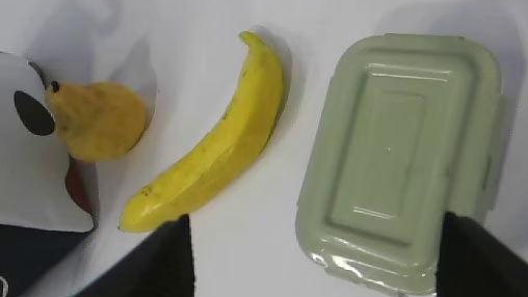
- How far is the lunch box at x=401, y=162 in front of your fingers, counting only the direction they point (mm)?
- ~148 mm
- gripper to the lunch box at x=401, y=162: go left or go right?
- Right
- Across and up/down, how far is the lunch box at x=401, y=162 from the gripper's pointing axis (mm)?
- 51 mm right and 52 mm down
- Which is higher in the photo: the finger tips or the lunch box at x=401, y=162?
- The lunch box at x=401, y=162
